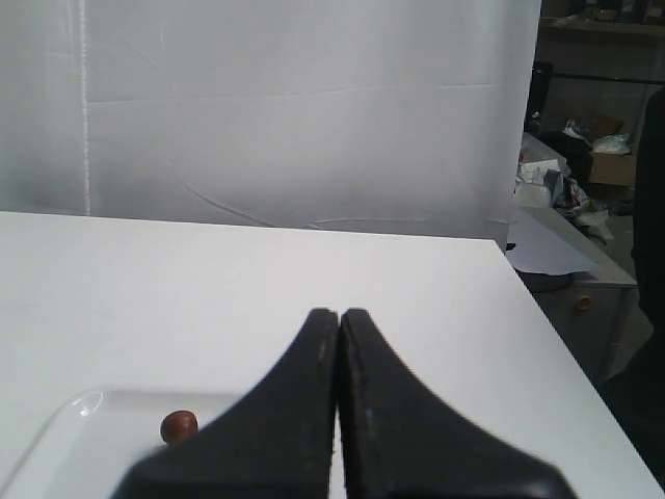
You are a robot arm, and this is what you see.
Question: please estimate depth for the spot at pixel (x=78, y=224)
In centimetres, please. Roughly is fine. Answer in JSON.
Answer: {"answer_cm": 68}

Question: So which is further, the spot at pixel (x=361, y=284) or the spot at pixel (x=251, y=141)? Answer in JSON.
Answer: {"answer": "spot at pixel (x=251, y=141)"}

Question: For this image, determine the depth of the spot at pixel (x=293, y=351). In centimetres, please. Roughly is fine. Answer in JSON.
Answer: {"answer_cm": 9}

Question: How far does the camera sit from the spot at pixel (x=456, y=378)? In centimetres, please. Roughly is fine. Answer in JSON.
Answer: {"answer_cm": 44}

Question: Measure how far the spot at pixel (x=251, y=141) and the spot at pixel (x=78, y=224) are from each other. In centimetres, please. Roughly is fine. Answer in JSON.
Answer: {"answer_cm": 26}

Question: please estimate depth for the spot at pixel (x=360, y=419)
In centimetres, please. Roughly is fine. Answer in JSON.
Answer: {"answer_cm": 7}

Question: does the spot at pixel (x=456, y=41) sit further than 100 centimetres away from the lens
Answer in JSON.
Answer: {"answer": false}

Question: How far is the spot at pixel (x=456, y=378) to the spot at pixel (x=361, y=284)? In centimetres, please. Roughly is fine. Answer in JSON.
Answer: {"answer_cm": 17}

